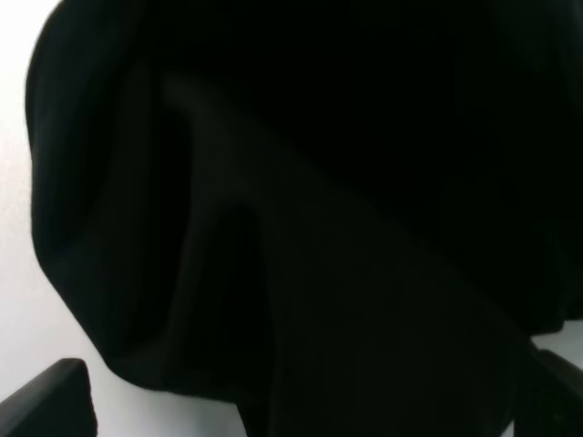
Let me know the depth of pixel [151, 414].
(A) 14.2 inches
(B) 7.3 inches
B
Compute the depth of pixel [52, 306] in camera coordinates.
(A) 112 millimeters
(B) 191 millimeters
B
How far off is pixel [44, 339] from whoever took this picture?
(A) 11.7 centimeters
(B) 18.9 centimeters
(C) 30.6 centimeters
B
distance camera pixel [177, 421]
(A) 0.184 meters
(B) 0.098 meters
A
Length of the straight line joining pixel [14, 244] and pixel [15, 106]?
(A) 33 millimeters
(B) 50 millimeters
B
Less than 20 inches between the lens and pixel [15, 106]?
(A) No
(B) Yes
B
